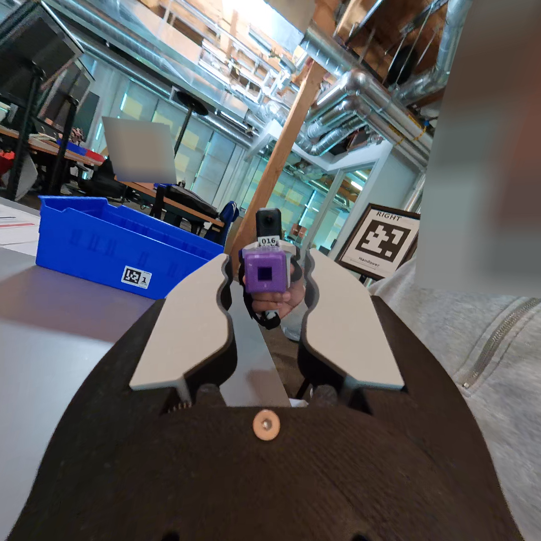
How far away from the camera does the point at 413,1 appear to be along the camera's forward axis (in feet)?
7.219

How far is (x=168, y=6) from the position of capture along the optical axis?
3.514 meters

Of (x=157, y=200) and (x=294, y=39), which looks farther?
(x=294, y=39)

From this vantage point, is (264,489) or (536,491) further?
(536,491)

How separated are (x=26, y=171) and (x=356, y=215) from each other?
3741 millimetres

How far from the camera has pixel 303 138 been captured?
394.2cm

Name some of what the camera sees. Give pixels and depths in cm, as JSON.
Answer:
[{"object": "blue bin", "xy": [117, 248], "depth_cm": 34.9}]

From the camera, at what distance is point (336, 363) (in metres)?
0.067

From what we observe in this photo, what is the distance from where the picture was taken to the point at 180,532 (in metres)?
0.037

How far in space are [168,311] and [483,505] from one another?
93mm

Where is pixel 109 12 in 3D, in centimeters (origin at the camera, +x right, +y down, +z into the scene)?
(-245.8, -393.0, 345.8)

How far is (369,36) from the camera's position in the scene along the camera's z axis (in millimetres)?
2605

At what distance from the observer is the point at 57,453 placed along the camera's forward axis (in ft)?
0.161

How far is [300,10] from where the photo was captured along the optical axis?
2009 millimetres

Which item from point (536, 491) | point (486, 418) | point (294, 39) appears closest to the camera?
point (536, 491)

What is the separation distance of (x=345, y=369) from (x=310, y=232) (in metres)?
4.343

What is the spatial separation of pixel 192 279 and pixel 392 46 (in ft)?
12.914

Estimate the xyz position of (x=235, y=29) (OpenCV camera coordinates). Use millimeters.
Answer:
(-518, -3558, 3355)
